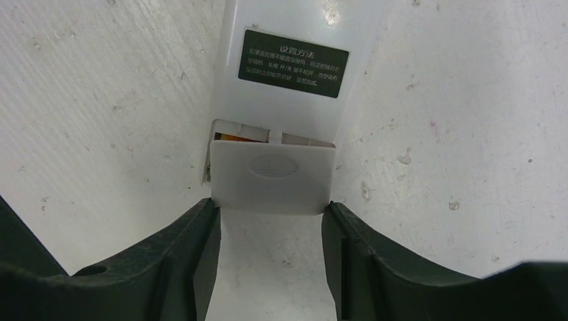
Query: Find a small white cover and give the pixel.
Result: (272, 173)
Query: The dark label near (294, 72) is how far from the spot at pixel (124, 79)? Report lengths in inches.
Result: 2.8 inches.
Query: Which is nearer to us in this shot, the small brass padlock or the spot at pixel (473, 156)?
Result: The camera can't see the small brass padlock from here.
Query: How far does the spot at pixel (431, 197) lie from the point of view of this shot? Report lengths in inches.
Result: 6.5 inches.
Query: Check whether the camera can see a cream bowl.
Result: No.
